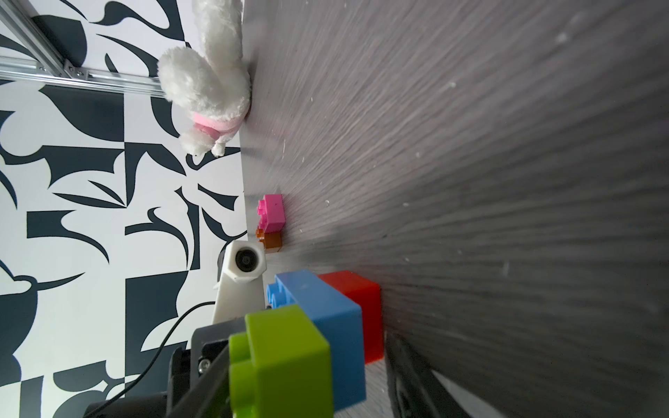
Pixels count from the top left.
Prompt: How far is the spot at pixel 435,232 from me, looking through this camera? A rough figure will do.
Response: approx. 8 centimetres

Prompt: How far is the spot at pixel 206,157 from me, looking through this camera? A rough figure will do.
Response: approx. 68 centimetres

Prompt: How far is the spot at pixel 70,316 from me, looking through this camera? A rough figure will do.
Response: approx. 52 centimetres

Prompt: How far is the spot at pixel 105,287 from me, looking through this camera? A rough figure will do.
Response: approx. 55 centimetres

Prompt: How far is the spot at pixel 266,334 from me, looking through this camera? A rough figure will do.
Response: approx. 7 centimetres

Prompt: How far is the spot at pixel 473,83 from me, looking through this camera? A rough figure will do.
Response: approx. 6 centimetres

